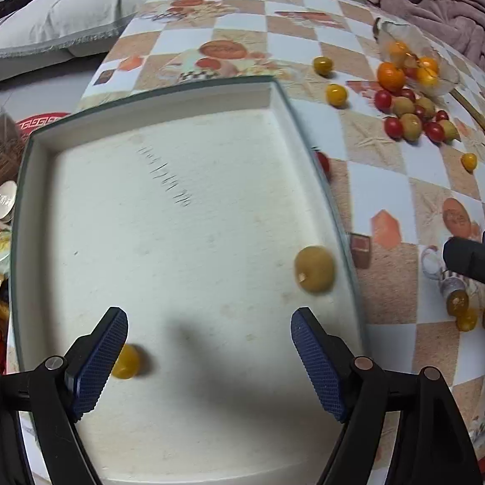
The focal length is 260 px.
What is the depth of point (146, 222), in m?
0.173
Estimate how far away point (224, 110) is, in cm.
19.7
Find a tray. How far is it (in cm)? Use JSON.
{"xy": [27, 190], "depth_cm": 16.0}
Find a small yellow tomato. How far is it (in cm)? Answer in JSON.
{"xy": [128, 361], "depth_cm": 13.3}
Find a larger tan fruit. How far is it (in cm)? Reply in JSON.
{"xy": [314, 270], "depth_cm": 14.1}
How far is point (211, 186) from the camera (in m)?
0.178
